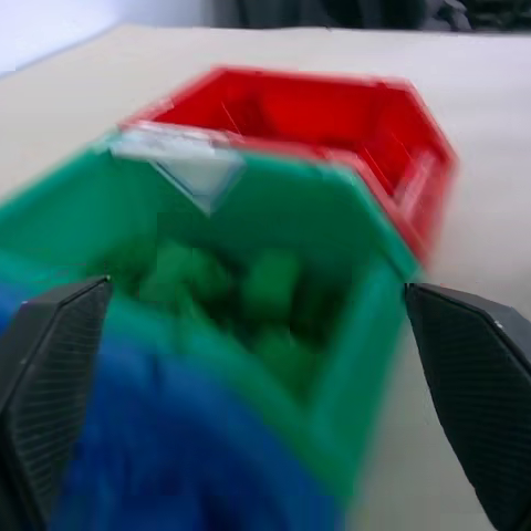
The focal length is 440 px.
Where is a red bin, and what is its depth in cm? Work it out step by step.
Position in the image: (372, 126)
Edge pixels: (201, 77), (449, 187)
Size in pixels = sqrt((449 - 201)^2 + (187 - 77)^2) = 271 px
Physical size: about 18.3 cm
Depth = focal length * physical size / size in pixels = 440 * 18.3 / 271 = 29.7 cm
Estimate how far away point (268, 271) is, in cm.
21.6
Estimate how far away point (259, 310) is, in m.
0.205
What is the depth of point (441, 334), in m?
0.085
